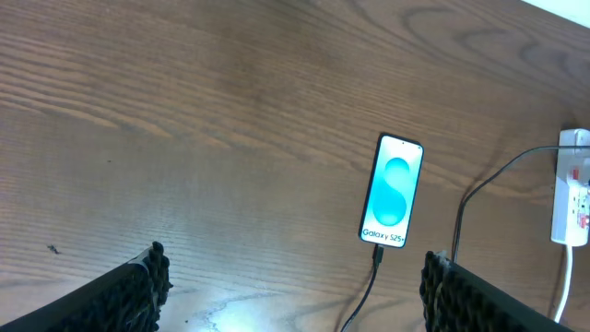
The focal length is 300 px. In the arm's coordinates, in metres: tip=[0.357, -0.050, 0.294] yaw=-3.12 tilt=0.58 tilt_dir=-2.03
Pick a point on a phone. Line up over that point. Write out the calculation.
Phone: at (383, 227)
Going straight down, the gripper lands at: (228, 204)
Offset right in the picture ≈ 0.221 m
Offset up in the picture ≈ -0.036 m
Picture right, in the arm's axes = (cos(yaw), sin(yaw)) = (cos(-3.12), sin(-3.12)) = (-1.000, -0.022)
Picture up, in the arm's axes = (-sin(yaw), cos(yaw)) = (0.022, -1.000)
Move = offset right × picture right + offset up × picture up = 0.221 × (-1.000, -0.022) + (-0.036) × (0.022, -1.000) = (-0.222, 0.031) m
New position = tip + move = (0.357, -0.050) + (-0.222, 0.031) = (0.135, -0.019) m
Length of the move = √((-0.222)² + 0.031²) = 0.224 m
Lined up already (within 0.02 m)? 0.224 ≥ 0.02, so no
